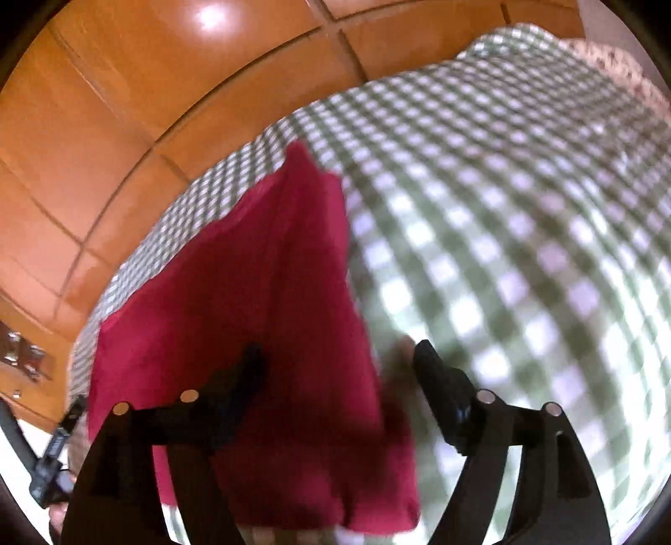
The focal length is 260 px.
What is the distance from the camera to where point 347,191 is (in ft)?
0.70

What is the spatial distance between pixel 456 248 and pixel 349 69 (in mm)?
410

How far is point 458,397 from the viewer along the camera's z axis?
7.4 centimetres

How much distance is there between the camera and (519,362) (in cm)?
9.2

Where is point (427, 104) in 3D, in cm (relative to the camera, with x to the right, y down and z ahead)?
(11.4, -20.9, 23.9)

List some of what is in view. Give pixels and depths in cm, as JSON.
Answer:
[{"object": "checked cover", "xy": [524, 252], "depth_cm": 11.5}]

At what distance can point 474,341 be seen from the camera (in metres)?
0.11

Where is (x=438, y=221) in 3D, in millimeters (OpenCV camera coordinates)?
(70, -38, 155)

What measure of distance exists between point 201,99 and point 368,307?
0.46 meters

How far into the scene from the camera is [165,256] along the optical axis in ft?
1.16

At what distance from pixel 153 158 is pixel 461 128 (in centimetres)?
53.3

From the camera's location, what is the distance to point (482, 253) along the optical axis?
130 mm

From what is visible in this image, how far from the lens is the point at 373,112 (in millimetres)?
270

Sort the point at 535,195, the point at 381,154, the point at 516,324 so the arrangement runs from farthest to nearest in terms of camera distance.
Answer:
the point at 381,154
the point at 535,195
the point at 516,324

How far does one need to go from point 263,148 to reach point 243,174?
0.183 feet

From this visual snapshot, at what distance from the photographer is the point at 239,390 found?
91 millimetres

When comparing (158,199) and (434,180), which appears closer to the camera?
(434,180)

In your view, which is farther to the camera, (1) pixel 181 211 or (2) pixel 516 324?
(1) pixel 181 211
